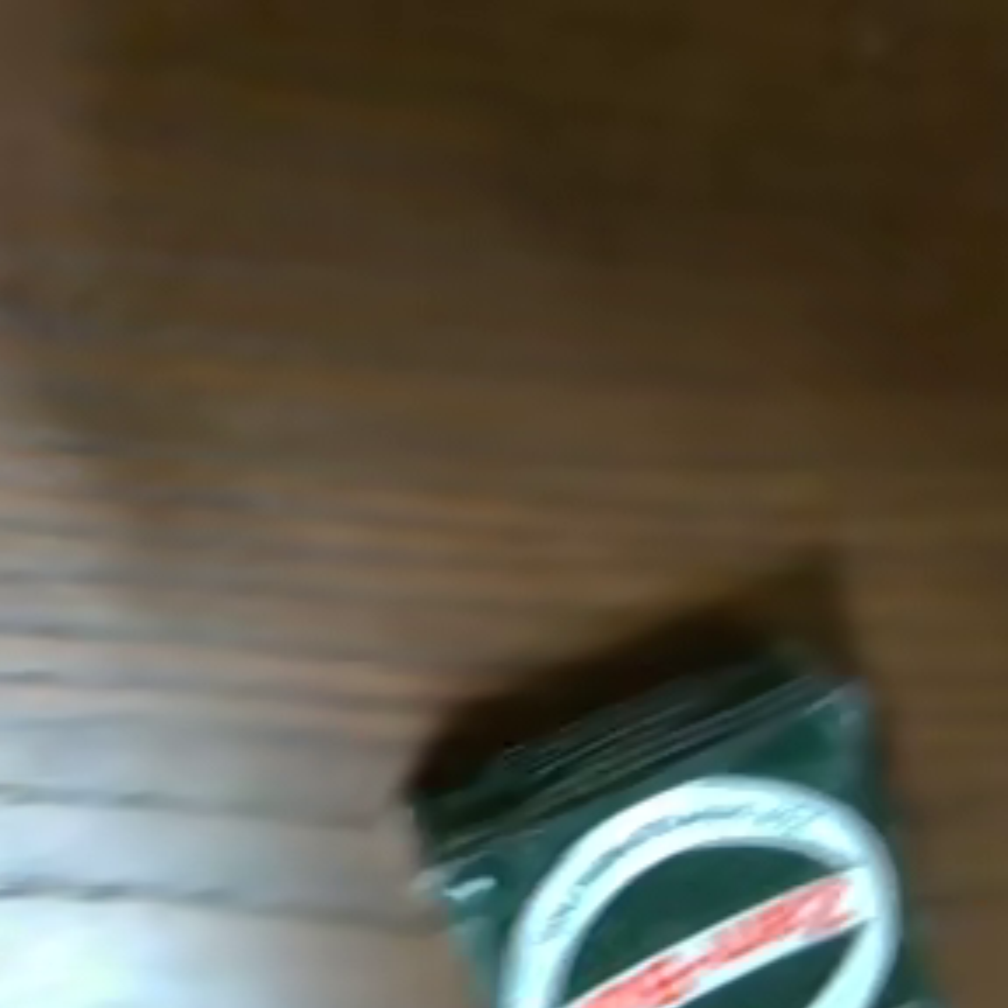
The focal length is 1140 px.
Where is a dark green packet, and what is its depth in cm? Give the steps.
Location: (687, 915)
Edges: (488, 1005), (891, 833)
Size in pixels = √((891 − 488)² + (1005 − 833)²) = 438 px
Physical size ≈ 6.0 cm
Distance = focal length × physical size ÷ size in pixels = 1140 × 6.0 ÷ 438 = 15.6 cm
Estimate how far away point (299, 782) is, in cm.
16.2
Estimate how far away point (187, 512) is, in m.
0.15
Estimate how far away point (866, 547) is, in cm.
17.2
